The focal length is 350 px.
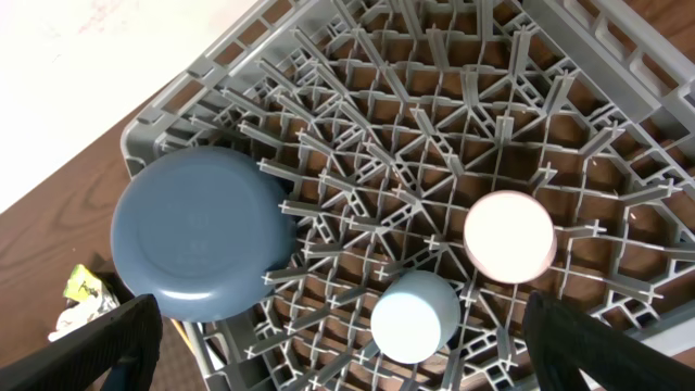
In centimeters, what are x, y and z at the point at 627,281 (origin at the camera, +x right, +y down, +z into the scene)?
(23.1, 7.2, 28.5)

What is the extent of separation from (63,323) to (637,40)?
2.626ft

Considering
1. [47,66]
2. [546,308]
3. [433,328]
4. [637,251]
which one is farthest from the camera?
[47,66]

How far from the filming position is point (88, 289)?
1.802ft

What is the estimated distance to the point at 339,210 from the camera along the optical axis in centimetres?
42.2

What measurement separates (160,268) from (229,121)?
0.234 m

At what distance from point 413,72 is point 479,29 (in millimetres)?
80

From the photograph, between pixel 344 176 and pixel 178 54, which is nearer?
pixel 344 176

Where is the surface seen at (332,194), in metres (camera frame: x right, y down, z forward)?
(-0.014, 0.002, 0.427)

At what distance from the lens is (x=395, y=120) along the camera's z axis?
0.403 meters

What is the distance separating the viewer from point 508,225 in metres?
0.246

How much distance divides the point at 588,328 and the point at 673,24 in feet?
1.301

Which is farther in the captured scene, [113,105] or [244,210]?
[113,105]

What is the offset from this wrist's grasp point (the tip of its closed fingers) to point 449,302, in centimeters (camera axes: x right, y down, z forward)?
(9.3, 6.2, 21.8)

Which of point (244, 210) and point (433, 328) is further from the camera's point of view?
point (244, 210)

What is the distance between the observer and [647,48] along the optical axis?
25.6cm

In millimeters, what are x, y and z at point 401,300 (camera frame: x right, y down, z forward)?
(46, 86, 284)

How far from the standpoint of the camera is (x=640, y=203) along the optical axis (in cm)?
29.1

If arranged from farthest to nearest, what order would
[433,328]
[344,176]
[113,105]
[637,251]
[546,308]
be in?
[113,105]
[344,176]
[637,251]
[433,328]
[546,308]

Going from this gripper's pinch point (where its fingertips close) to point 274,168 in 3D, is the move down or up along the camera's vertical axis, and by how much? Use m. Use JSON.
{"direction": "up", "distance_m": 0.062}

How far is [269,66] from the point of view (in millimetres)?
416

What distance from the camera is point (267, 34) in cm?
42.7

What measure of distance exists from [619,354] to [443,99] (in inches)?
13.68

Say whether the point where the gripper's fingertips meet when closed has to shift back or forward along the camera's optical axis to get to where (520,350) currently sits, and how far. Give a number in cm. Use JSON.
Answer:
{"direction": "back", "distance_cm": 3.1}

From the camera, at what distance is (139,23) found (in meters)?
0.450

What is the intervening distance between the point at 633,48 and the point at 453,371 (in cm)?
31.4

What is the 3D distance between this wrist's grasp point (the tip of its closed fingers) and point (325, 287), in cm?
32.9
